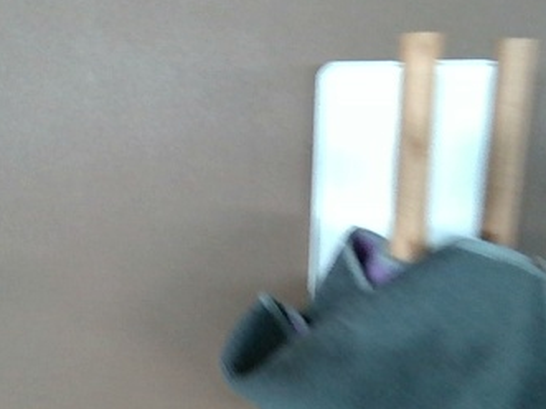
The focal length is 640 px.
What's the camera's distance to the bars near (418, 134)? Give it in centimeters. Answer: 26.0 centimeters
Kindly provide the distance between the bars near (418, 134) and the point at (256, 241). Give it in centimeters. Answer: 16.4 centimeters
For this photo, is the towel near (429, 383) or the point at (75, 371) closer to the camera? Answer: the towel near (429, 383)
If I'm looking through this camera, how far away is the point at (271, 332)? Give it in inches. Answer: 12.5 inches
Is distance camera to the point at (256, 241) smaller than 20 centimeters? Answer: no
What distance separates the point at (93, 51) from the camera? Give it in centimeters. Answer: 39.2 centimeters
